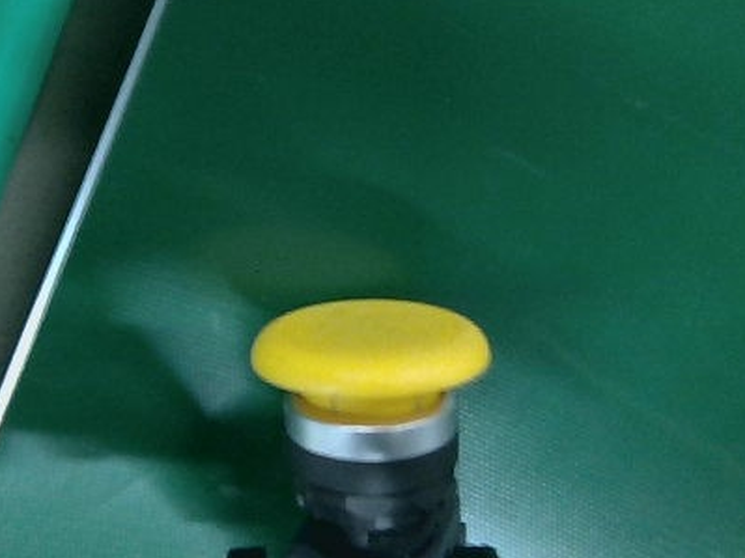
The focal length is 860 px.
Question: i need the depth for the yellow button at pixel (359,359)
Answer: approx. 13.3 cm

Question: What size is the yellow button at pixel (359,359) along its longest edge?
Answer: approx. 3.8 cm

